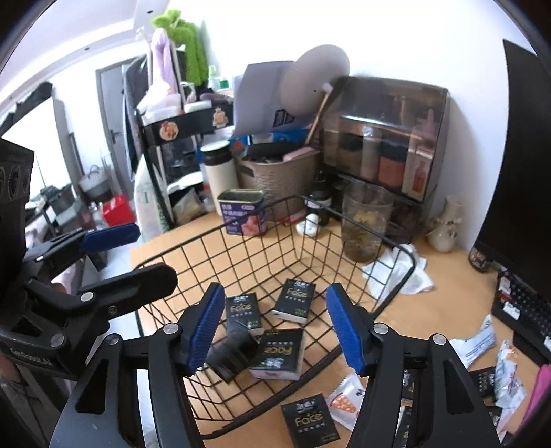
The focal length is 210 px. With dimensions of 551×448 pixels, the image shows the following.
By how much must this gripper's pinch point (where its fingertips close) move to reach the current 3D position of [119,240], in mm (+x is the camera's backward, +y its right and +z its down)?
(-21, -136, -30)

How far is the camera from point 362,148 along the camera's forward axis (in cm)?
34.6

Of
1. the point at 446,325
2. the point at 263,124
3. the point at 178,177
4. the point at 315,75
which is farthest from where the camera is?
the point at 178,177

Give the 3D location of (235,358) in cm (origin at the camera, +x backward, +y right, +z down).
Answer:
(-18.4, -3.9, 12.5)

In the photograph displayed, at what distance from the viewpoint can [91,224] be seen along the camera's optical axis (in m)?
1.483

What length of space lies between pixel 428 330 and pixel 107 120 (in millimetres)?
3384

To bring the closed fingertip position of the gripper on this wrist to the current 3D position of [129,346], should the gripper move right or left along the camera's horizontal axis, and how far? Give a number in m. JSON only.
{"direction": "left", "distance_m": 0.061}

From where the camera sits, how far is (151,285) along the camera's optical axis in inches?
3.55

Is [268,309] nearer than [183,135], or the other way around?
[268,309]

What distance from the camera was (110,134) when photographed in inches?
78.41

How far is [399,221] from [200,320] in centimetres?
37.0

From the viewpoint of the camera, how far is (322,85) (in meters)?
0.374

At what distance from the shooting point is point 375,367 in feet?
0.194

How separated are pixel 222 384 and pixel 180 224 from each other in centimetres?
44.6

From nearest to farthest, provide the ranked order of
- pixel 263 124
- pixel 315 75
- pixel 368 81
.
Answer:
1. pixel 368 81
2. pixel 315 75
3. pixel 263 124

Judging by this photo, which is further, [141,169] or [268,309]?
[141,169]

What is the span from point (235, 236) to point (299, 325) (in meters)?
0.243

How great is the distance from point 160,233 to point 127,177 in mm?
2726

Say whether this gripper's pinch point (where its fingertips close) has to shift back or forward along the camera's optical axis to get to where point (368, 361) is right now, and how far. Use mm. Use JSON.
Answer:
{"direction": "back", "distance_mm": 68}

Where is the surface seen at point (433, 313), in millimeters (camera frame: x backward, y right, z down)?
(-248, 252, 127)

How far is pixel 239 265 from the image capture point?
15.07 inches

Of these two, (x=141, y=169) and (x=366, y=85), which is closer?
(x=366, y=85)

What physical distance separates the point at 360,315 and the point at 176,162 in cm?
103.1

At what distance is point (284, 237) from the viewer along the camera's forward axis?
0.426 metres

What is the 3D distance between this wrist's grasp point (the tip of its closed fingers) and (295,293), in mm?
174

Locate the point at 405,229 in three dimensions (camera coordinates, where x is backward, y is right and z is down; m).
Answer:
(-0.337, 0.240, -0.006)

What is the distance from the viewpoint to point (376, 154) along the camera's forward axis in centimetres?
32.7
